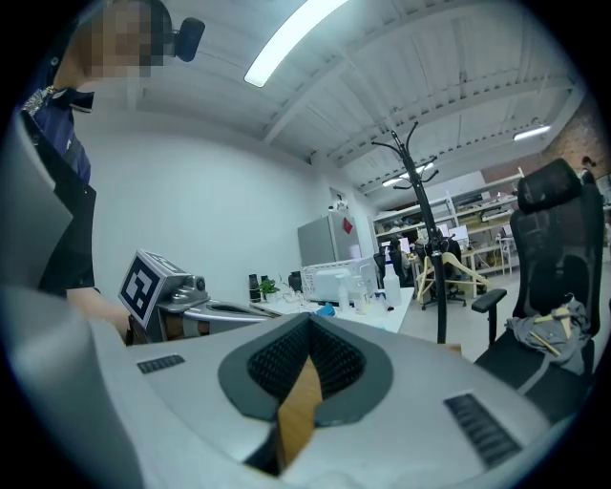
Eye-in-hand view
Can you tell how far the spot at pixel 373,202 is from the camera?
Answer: 3.99 meters.
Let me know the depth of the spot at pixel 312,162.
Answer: 2.28 meters.
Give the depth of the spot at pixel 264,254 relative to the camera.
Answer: 1.40 meters.
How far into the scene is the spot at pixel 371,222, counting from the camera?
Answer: 3.56 meters.
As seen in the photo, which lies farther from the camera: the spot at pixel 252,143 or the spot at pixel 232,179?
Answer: The spot at pixel 252,143.
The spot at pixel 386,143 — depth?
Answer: 1.88 meters.
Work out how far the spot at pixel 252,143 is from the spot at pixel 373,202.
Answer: 3.61 meters.
